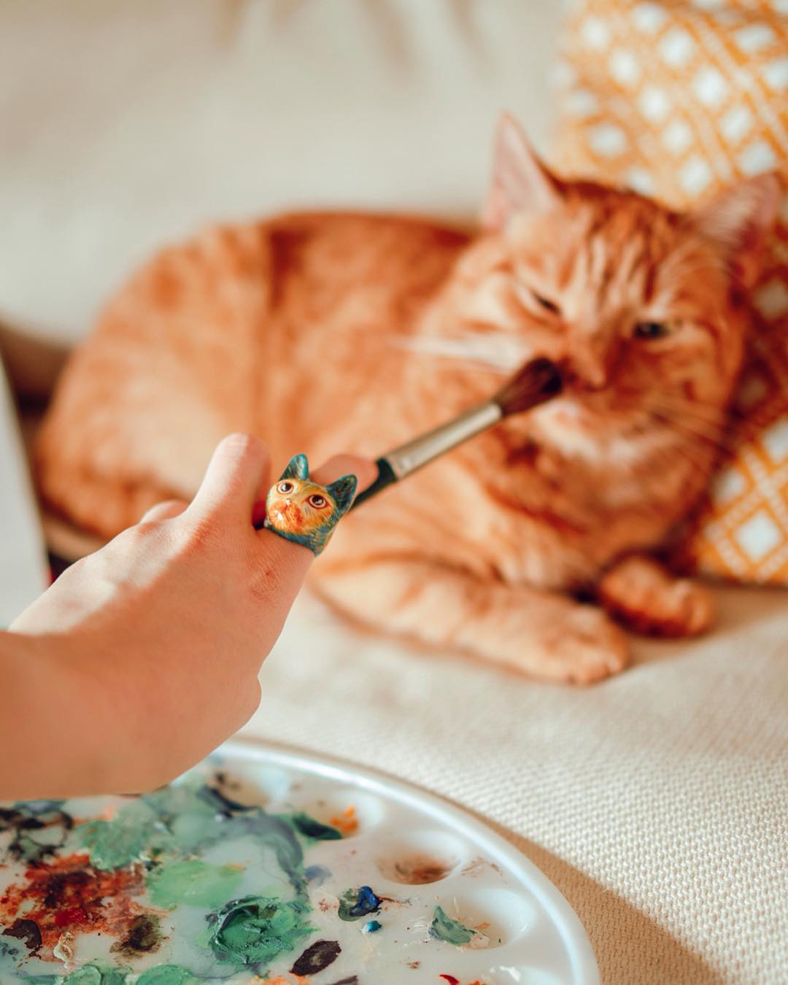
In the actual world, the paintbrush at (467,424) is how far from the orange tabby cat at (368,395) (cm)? 13.8
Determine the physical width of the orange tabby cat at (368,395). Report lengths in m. 0.220
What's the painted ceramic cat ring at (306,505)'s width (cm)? 2.8
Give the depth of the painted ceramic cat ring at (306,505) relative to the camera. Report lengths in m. 0.417
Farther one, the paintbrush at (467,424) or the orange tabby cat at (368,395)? orange tabby cat
